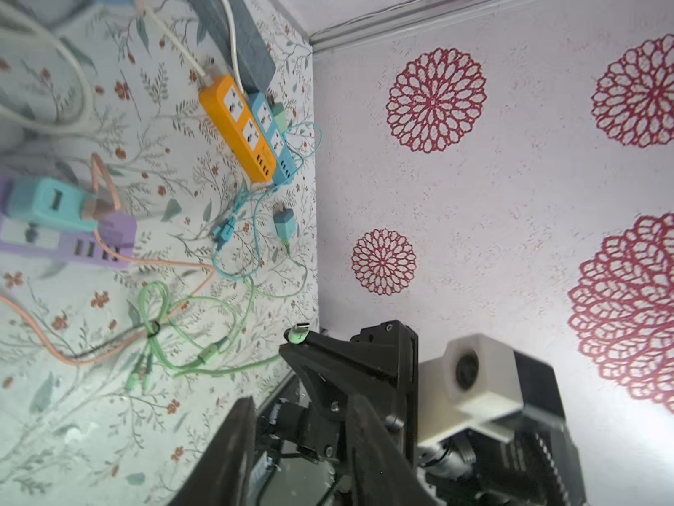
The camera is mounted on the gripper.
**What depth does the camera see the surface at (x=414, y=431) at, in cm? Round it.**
18

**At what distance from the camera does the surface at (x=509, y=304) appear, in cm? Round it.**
68

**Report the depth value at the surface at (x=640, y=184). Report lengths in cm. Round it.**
58

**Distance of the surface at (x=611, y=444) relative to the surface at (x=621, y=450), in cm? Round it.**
2

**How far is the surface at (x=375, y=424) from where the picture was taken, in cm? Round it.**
8

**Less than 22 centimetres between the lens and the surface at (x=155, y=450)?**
Nope.

